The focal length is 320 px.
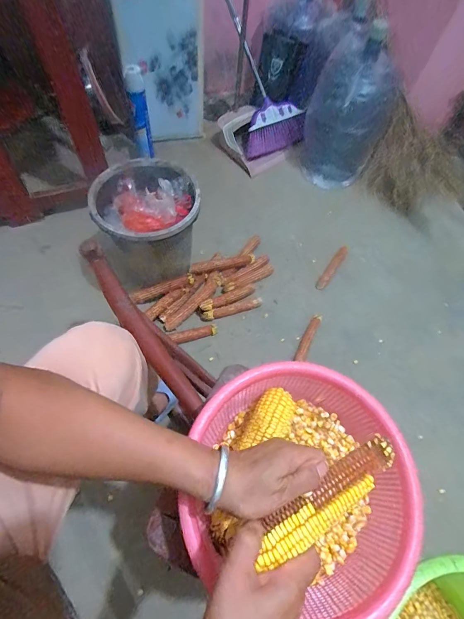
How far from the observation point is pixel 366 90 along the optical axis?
106.4 cm

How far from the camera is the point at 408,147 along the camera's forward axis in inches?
45.37

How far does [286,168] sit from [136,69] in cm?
66.4

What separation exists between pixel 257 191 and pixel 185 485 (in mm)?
1213

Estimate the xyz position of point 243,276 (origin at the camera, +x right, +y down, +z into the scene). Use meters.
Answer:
(0.038, -0.109, 1.044)

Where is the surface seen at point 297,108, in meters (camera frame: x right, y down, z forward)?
(0.292, -0.894, 1.428)

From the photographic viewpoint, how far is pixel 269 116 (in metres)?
1.385

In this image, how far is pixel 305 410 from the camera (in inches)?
18.77

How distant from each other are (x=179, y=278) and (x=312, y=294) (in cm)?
43.7

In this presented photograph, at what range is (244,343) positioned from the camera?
96.7 cm

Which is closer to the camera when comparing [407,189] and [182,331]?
[182,331]

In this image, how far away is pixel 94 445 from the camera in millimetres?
281

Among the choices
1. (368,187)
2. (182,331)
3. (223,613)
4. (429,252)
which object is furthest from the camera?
(368,187)

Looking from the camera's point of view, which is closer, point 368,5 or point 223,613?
point 223,613

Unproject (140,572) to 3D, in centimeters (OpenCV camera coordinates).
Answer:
(-19.4, 55.5, 67.7)

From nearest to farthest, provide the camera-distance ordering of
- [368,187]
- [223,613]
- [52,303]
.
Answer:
[223,613]
[52,303]
[368,187]

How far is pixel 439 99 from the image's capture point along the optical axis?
122.8cm

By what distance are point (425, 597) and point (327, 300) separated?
0.727 meters

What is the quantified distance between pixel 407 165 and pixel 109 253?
3.589 feet

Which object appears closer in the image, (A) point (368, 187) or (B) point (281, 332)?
(B) point (281, 332)

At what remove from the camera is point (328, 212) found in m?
1.245

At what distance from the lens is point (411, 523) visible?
36.8 cm

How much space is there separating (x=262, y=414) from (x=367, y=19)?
146.8cm
